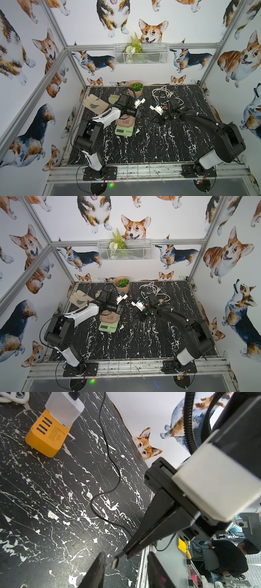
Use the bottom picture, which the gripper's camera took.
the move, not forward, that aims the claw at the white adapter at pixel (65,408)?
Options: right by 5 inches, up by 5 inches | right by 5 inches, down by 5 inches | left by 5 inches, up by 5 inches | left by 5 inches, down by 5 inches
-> left by 5 inches, up by 5 inches
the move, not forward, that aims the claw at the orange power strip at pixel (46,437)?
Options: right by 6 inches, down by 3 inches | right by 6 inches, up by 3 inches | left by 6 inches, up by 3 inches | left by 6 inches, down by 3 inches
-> left by 6 inches, up by 3 inches
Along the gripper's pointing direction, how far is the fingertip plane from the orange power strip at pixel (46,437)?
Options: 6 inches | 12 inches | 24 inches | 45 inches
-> 6 inches
